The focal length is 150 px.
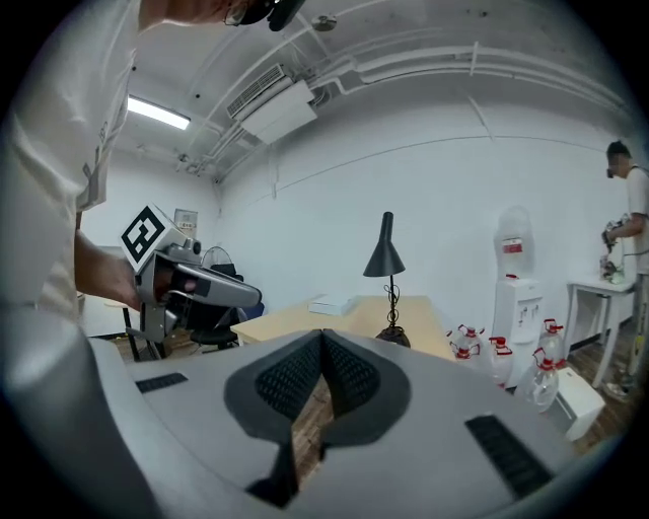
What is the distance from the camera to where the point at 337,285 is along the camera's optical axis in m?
1.514

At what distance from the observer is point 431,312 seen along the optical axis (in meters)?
0.751

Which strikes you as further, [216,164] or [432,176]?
[216,164]

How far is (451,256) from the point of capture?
40.92 inches

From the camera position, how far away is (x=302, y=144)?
5.801 feet

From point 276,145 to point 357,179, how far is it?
158.1cm

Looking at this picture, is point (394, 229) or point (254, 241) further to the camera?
point (254, 241)

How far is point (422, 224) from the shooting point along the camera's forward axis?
1154 mm

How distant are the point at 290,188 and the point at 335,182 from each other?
633 mm

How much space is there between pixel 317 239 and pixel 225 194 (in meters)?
2.515

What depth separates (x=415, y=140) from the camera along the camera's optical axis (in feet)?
3.740

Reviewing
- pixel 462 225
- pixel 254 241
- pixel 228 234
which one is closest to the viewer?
pixel 462 225

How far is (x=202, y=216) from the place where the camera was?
249.2cm

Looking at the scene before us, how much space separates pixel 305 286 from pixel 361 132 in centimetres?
184.0

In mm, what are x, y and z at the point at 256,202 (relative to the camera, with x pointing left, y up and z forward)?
(1090, 848, 2167)

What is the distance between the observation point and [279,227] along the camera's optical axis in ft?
6.253

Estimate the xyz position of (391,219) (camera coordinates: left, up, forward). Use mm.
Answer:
(-260, 151, 577)

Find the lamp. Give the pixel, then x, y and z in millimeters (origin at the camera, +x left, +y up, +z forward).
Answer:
(383, 253), at (-191, 11, 495)
